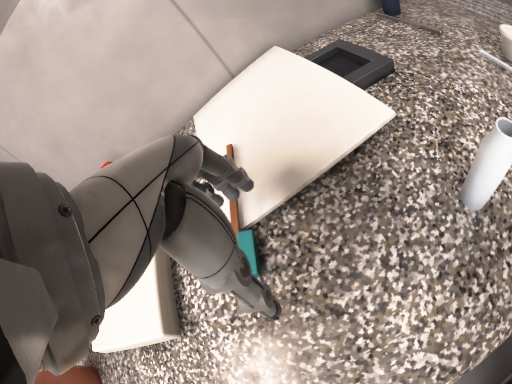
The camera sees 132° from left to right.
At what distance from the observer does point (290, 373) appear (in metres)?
0.159

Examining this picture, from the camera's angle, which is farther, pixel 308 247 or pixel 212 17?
pixel 212 17

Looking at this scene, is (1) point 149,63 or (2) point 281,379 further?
(1) point 149,63

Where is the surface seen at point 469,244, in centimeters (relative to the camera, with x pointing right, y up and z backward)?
(19.5, -4.8, -13.1)

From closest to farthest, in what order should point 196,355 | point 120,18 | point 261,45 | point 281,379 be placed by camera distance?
point 281,379
point 196,355
point 120,18
point 261,45

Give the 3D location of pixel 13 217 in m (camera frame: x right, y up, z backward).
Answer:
(-0.048, -0.005, -0.025)

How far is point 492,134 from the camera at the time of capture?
8.8cm

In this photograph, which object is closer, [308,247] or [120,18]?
[308,247]

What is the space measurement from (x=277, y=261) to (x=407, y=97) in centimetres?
27.7

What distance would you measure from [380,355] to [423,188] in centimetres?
16.4

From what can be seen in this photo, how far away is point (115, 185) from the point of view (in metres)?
0.061

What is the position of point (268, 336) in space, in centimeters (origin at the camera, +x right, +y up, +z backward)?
(1.3, -14.5, -19.0)

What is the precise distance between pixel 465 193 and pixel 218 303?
0.948ft

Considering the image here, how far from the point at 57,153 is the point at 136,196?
626 mm

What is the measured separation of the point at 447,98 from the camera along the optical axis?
20.2cm

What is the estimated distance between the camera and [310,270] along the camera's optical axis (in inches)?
8.12

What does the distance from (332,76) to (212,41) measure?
281 millimetres

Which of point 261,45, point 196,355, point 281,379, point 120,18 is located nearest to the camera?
point 281,379

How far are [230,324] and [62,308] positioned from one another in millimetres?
224

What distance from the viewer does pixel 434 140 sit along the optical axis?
194mm

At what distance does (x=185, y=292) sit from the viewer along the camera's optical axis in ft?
0.880

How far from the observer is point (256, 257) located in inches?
8.80

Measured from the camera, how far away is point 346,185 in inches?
9.09
